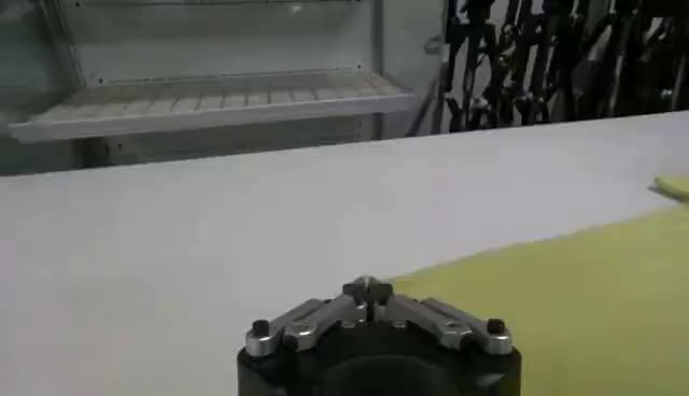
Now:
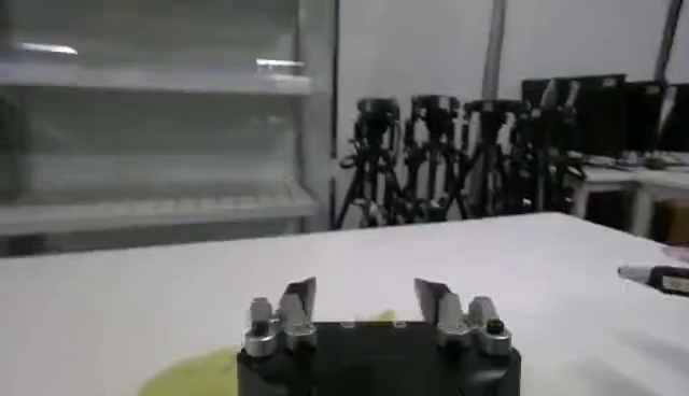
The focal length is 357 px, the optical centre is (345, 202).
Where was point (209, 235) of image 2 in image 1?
[276, 135]
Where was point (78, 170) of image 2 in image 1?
[127, 61]
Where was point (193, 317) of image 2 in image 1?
[382, 264]
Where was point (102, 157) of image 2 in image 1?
[152, 44]
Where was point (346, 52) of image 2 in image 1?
out of view
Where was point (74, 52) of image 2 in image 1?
out of view
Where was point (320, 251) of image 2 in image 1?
[490, 157]
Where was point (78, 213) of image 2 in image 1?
[140, 111]
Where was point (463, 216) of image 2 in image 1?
[569, 115]
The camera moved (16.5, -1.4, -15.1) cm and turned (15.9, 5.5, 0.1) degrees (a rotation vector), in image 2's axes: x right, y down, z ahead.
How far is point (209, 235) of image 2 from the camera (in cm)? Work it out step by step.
Same point in image 1: (276, 135)
Lens distortion: small
Corrected for the turn = (276, 135) rotated by (-15.9, -5.5, -0.1) degrees = (241, 235)
Shift in x = 241 − 209 = 32 px
Pixels from centre = 241 − 345 = -104 px
Depth = (focal length × move right − pixels from centre × move ahead) ÷ shift = (357 × 16.5 − (-104) × (-15.1)) ÷ 32 = (5890.5 − 1570.4) ÷ 32 = 4320.1 ÷ 32 = 135.0 cm
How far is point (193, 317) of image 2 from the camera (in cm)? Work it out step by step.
Same point in image 1: (382, 264)
Lens distortion: small
Corrected for the turn = (382, 264) rotated by (-15.9, -5.5, -0.1) degrees = (349, 374)
Shift in x = 349 − 193 = 156 px
Pixels from centre = 349 − 345 = 4 px
Depth = (focal length × move right − pixels from centre × move ahead) ÷ shift = (357 × 16.5 − 4 × (-15.1)) ÷ 156 = (5890.5 − (-60.4)) ÷ 156 = 5950.9 ÷ 156 = 38.1 cm
